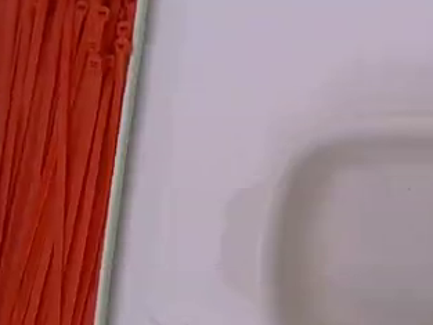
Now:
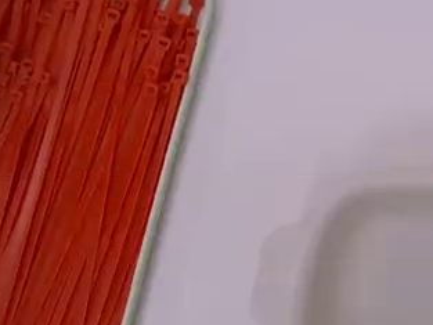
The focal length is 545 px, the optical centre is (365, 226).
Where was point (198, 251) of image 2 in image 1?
[165, 223]
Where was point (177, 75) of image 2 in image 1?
[121, 44]
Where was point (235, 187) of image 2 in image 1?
[195, 154]
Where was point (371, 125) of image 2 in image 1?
[326, 73]
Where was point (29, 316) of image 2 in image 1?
[5, 307]
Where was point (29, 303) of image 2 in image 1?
[3, 295]
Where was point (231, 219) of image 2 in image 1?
[195, 187]
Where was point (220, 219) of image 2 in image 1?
[183, 188]
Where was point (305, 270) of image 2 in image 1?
[268, 230]
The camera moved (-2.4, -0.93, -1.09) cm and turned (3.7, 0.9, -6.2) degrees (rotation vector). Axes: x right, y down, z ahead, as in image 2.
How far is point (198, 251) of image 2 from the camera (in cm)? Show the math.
Same point in image 1: (165, 223)
Lens distortion: small
Without the rotation = (165, 223) rotated by (-3.7, -0.9, 6.2) degrees = (155, 236)
Parallax in x = 155 - 198 = -43 px
Pixels from centre = 155 - 365 = -210 px
Depth = (focal length * move right - pixels from centre * move ahead) / parallax = (545 * (-2.4) - (-210) * (-1.09)) / (-43) = (-1308 - 228.9) / (-43) = -1536.9 / (-43) = 35.7 cm
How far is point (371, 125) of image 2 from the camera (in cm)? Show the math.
Same point in image 1: (326, 73)
Lens distortion: small
Without the rotation = (326, 73) rotated by (-3.7, -0.9, 6.2) degrees = (333, 106)
Parallax in x = 333 - 371 = -38 px
Pixels from centre = 333 - 365 = -32 px
Depth = (focal length * move right - pixels from centre * move ahead) / parallax = (545 * (-2.4) - (-32) * (-1.09)) / (-38) = (-1308 - 34.88) / (-38) = -1342.88 / (-38) = 35.3 cm
